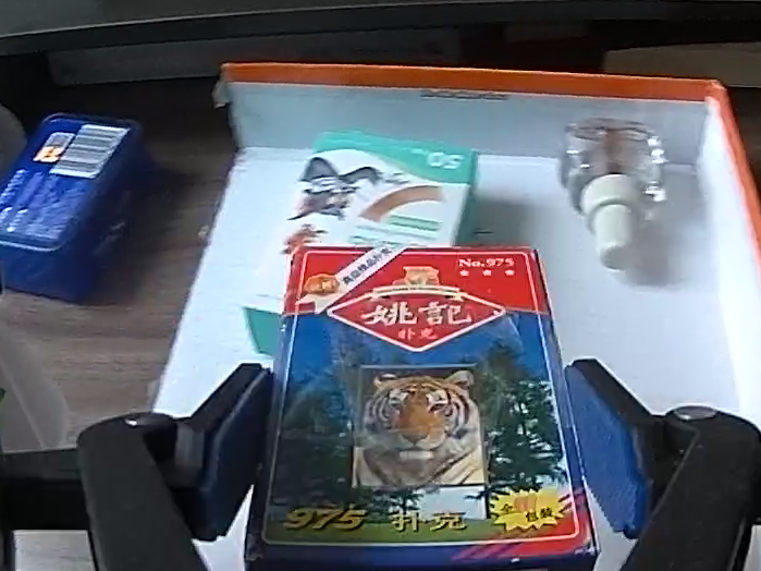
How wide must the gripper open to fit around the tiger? 2.1 centimeters
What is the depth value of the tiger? 12.9 centimeters
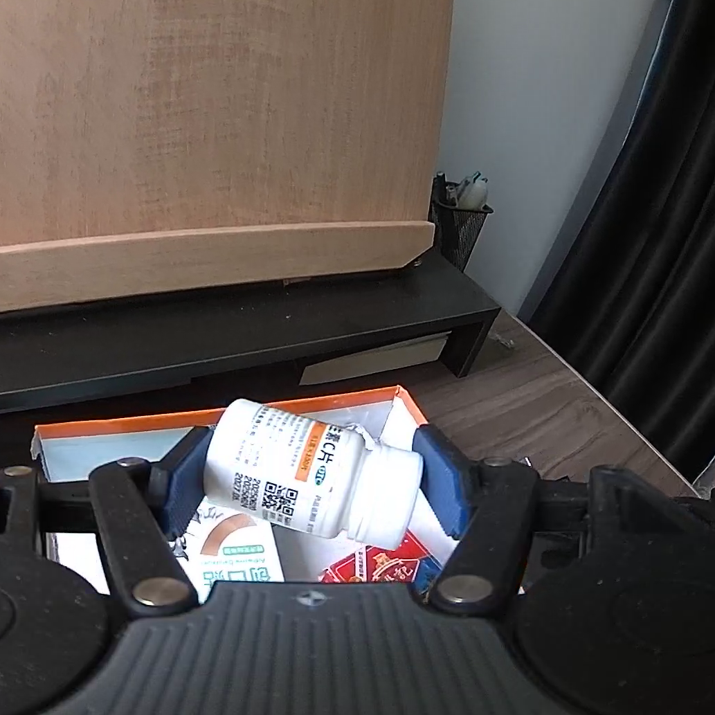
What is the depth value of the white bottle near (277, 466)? 12.6 centimeters
